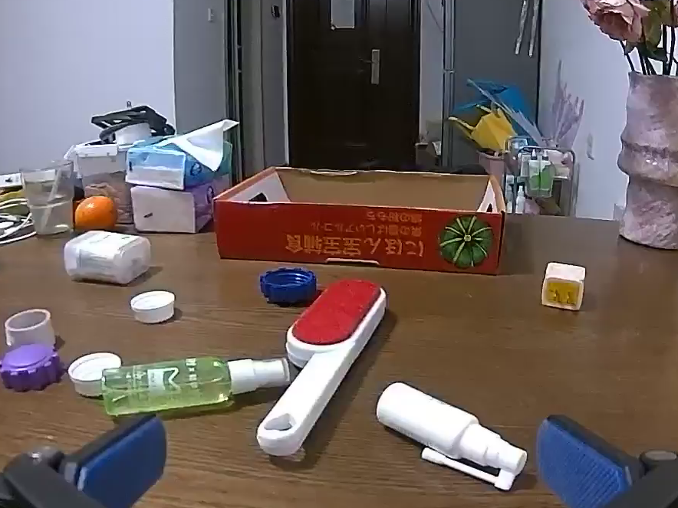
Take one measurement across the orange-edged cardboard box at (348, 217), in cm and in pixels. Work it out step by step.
Actual size ≈ 32.6 cm
Edges: (214, 212), (503, 224)
Size in the image = √((503 - 214)² + (224 - 212)²) = 289 px
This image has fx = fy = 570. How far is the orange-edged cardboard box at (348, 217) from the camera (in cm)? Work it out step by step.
Distance from the camera = focal length × actual size / size in the image = 570 × 32.6 / 289 = 64.3 cm
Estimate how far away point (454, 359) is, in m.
0.442
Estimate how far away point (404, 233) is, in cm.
61.5
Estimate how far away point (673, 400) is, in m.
0.372
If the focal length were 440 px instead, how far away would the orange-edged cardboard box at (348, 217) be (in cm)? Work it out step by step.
Distance from the camera = focal length × actual size / size in the image = 440 × 32.6 / 289 = 49.6 cm
